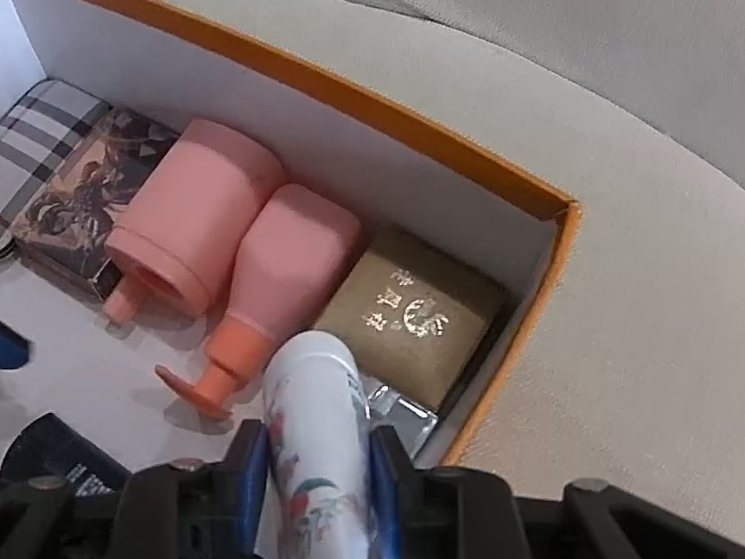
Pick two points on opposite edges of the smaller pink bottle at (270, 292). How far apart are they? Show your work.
True span ≈ 9.8 cm
Edges: (195, 405), (330, 202)
Span in pixels = √((330 - 195)² + (405 - 202)²) = 244 px
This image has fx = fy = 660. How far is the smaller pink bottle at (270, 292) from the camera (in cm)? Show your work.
Depth = focal length · true span / span in pixels = 660 · 9.8 / 244 = 26.5 cm
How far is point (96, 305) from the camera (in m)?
0.283
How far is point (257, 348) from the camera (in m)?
0.255
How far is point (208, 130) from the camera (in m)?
0.270
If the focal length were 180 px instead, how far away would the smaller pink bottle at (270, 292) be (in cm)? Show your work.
Depth = focal length · true span / span in pixels = 180 · 9.8 / 244 = 7.2 cm
